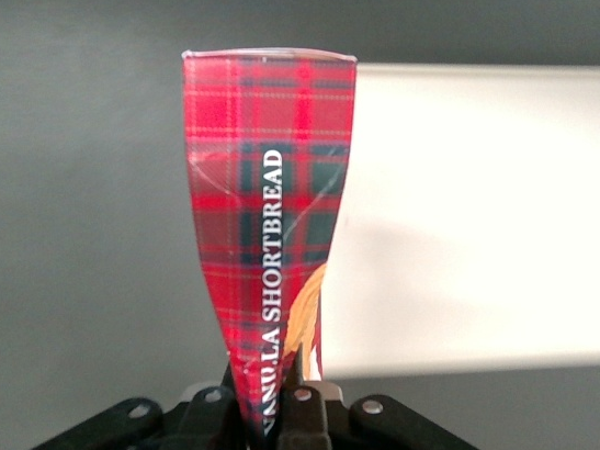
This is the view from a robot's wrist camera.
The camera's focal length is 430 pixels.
Which has the larger depth value, point [187, 413] or point [72, 102]? Answer: Point [72, 102]
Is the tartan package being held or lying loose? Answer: It is being held between the gripper's fingers.
am i right that point [297, 311] is further from camera than point [400, 364] Answer: No
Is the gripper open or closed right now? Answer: Closed around a package
Of the red cookie box @ [269, 239] and the spot @ [490, 216], which sits deeper in the scene? Answer: The spot @ [490, 216]
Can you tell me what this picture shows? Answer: A black gripper holds a red tartan package of vanilla shortbread in front of a plain grey surface, with a large whitish object beside it.
